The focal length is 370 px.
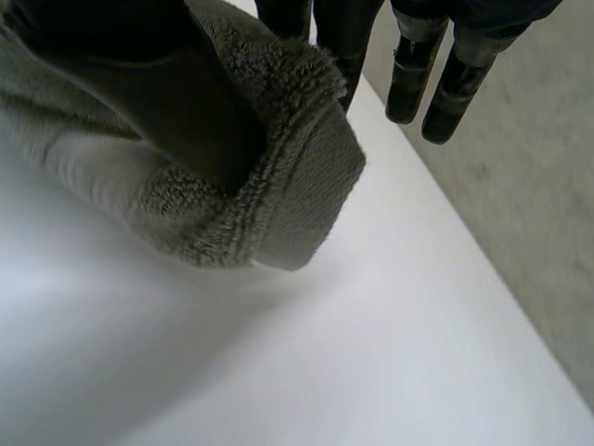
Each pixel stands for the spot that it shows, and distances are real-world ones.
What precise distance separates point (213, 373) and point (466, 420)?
30.6 centimetres

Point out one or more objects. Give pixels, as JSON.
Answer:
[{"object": "towel", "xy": [279, 186]}]

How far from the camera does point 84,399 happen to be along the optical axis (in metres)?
0.26

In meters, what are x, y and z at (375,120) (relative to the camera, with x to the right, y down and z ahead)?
(0.145, -0.177, 0.648)

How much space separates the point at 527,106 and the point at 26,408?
2.299 ft

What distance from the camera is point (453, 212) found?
64.5 cm

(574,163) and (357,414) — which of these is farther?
(574,163)

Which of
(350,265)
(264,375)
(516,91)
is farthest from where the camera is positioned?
(516,91)

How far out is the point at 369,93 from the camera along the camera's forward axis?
2.308 ft

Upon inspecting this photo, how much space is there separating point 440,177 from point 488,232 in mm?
128

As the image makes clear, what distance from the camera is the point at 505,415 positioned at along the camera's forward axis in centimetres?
45.6

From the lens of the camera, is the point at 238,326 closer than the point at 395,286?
Yes

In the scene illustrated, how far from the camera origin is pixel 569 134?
53.5 cm

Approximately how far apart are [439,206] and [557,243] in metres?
0.18

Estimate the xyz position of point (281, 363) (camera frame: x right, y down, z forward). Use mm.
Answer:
(-11, 135, 342)

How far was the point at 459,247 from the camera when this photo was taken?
1.959ft

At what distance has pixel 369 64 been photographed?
72.6 centimetres

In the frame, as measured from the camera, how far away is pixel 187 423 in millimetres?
278
